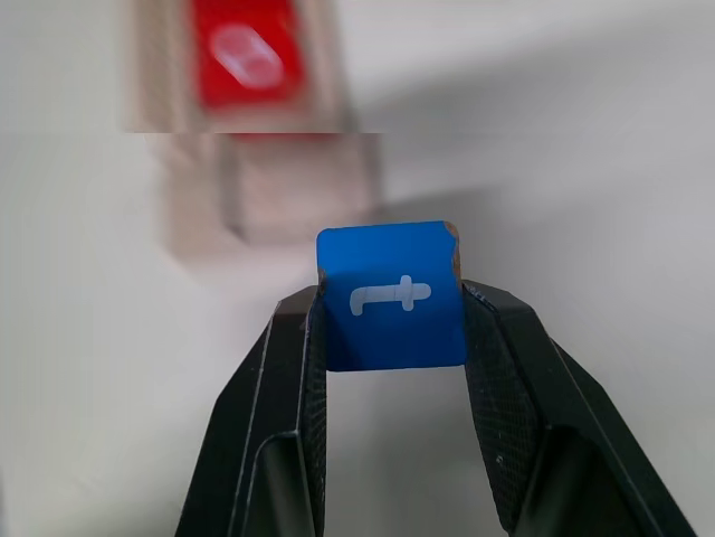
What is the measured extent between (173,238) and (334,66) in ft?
0.272

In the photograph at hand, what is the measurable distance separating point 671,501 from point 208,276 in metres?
0.133

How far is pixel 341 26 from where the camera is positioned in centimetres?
15.6

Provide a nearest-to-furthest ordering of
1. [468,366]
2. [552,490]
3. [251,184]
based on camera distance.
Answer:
[552,490] < [468,366] < [251,184]

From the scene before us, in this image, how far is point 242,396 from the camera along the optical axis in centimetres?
6.4

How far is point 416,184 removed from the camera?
6.02 inches

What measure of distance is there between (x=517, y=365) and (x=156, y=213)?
131 millimetres

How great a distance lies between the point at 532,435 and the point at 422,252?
4.5cm

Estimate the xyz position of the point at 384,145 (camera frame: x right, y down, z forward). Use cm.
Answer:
(1.2, -4.3, 15.5)

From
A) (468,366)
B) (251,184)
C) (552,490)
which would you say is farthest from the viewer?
(251,184)

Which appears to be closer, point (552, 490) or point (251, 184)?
point (552, 490)

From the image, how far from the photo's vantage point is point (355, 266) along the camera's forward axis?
9.6 cm

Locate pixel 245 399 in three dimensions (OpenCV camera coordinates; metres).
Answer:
(-0.016, 0.019, 0.064)

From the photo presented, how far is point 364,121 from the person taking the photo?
0.155m

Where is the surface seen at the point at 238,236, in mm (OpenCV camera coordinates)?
(-39, -11, 151)

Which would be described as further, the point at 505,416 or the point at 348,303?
the point at 348,303

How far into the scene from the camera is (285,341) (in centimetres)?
7.1

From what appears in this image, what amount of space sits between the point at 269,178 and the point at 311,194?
0.015 m

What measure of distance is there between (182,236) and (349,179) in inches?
2.40

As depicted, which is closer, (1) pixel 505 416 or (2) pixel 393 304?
(1) pixel 505 416

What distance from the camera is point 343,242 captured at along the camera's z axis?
0.097 m

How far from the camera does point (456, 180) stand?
154mm

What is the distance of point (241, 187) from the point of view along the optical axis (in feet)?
0.499
